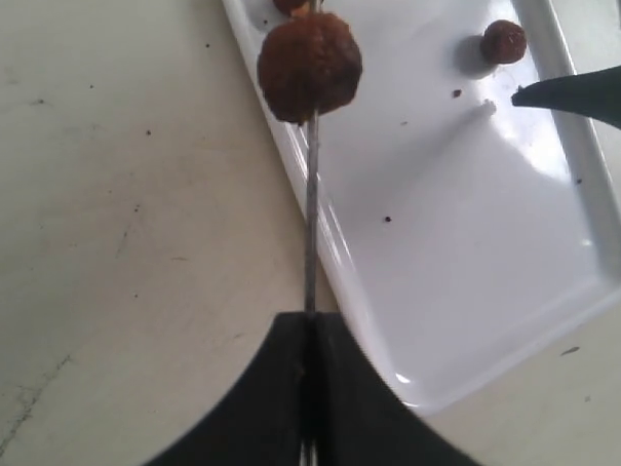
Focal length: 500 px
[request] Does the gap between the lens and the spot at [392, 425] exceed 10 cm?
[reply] No
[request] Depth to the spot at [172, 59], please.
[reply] About 23.8 cm
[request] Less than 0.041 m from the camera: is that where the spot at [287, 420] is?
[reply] No
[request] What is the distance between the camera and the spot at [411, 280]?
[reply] About 27.8 cm
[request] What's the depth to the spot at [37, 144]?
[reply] About 21.8 cm
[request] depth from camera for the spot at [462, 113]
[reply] About 29.1 cm
